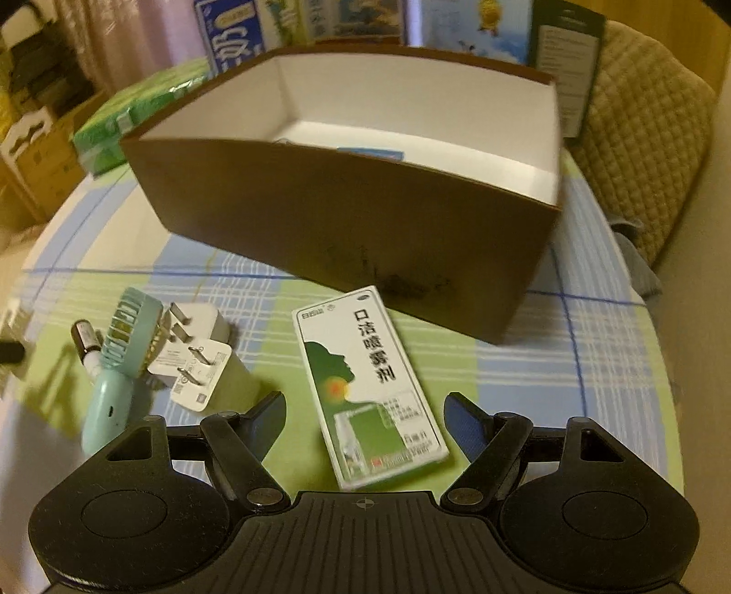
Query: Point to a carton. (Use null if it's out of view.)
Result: (x=366, y=379)
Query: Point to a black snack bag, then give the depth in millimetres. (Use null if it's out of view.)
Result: null
